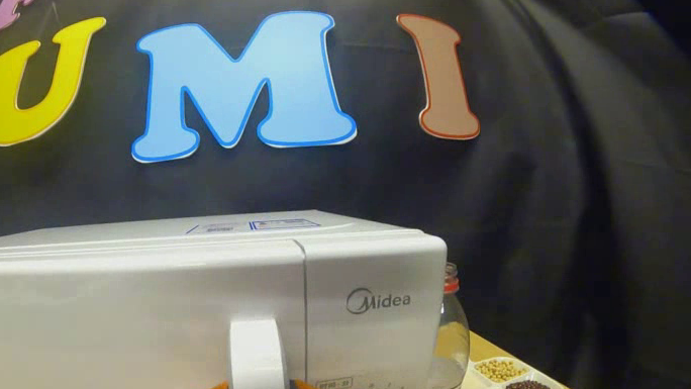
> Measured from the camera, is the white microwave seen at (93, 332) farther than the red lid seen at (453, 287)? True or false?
False
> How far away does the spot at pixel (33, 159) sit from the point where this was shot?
391 mm
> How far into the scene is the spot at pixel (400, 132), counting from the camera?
544 mm
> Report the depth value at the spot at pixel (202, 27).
486 mm
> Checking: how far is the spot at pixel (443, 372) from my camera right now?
184 mm
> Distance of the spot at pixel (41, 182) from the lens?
395 mm
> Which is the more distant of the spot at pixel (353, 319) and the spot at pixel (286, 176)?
The spot at pixel (286, 176)
